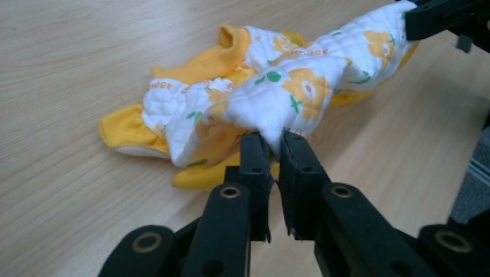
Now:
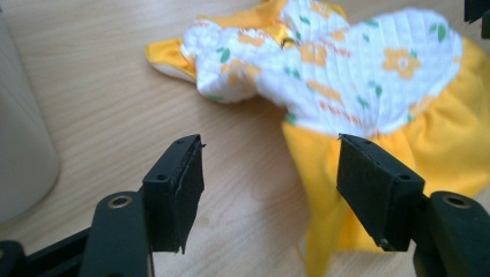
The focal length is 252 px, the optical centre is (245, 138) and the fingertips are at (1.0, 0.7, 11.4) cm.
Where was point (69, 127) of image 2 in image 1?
out of view
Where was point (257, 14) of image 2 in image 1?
[220, 61]
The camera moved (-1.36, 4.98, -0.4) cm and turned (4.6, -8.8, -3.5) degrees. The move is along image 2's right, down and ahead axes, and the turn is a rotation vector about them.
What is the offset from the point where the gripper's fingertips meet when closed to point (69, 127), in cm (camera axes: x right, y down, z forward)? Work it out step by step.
Match in image 1: out of view, so can't triangulate
Depth ≈ 19.1 cm
Right of the camera = (x − centre x) × depth ÷ focal length = (69 − 245) × 19.1 ÷ 252 = -13.3 cm
Down from the camera = (y − centre y) × depth ÷ focal length = (127 − 138) × 19.1 ÷ 252 = -0.8 cm
Offset = (right, down, depth) − fingertips = (-13.3, -0.8, 19.1) − (1.0, 0.7, 11.4) = (-14.3, -1.5, 7.7) cm
Is that point where the fingertips would close? no
